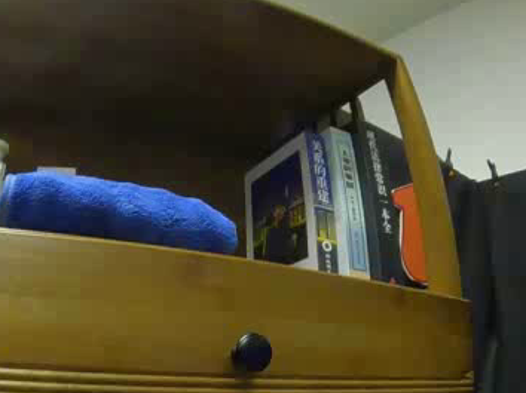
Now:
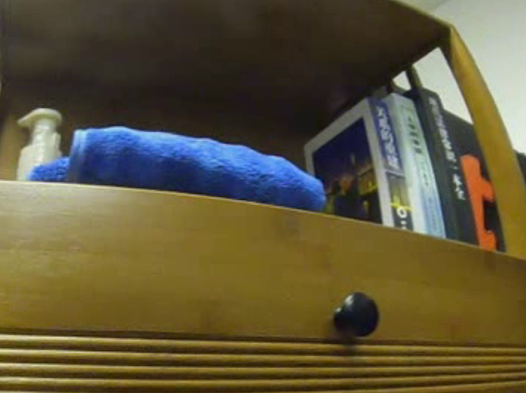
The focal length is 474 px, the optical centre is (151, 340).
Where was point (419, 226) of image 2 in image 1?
[343, 259]
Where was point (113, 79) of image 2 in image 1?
[64, 105]
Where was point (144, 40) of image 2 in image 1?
[96, 70]
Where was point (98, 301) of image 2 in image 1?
[15, 337]
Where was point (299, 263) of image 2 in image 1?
[202, 303]
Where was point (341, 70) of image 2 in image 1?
[284, 102]
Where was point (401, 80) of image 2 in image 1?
[345, 112]
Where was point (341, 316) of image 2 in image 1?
[236, 354]
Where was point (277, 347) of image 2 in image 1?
[175, 380]
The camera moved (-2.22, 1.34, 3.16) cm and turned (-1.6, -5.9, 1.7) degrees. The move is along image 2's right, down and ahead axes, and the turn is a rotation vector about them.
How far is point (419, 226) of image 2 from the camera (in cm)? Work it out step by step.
Match in image 1: (343, 259)
Lens distortion: too large to triangulate
Depth ≈ 41.3 cm
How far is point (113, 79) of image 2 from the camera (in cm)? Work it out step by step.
Match in image 1: (64, 105)
Lens distortion: too large to triangulate
Depth ≈ 55.0 cm
